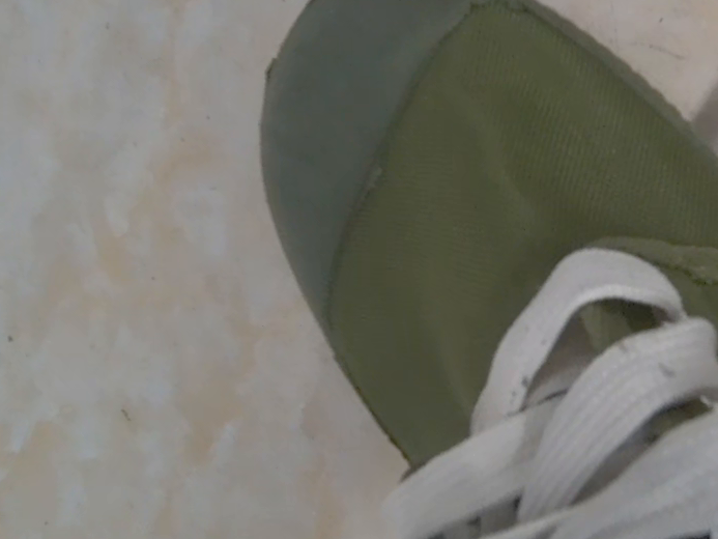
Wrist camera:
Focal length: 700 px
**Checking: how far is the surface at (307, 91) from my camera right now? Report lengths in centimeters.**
19.2 cm.

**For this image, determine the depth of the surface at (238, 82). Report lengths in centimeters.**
22.2 cm.

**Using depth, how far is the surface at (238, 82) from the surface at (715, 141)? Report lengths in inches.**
5.4 in.

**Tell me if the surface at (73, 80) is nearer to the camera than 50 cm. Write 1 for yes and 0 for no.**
1

